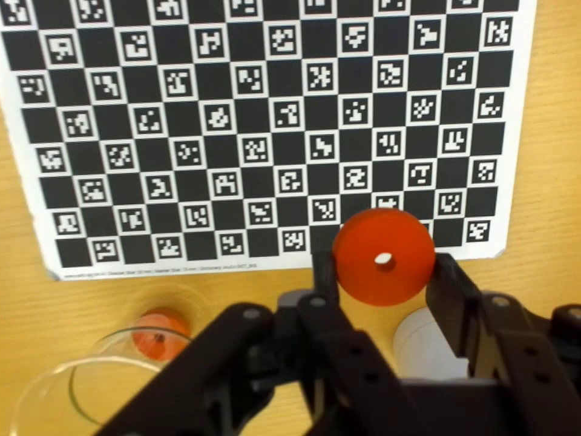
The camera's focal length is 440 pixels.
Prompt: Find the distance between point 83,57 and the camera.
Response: About 0.247 meters

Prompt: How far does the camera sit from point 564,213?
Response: About 0.293 meters

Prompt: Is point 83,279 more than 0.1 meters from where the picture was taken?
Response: Yes

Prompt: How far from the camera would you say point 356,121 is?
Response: About 0.261 meters

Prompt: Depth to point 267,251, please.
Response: About 0.288 meters

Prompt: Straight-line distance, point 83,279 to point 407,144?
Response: About 0.224 meters

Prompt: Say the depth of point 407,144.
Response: About 0.266 meters

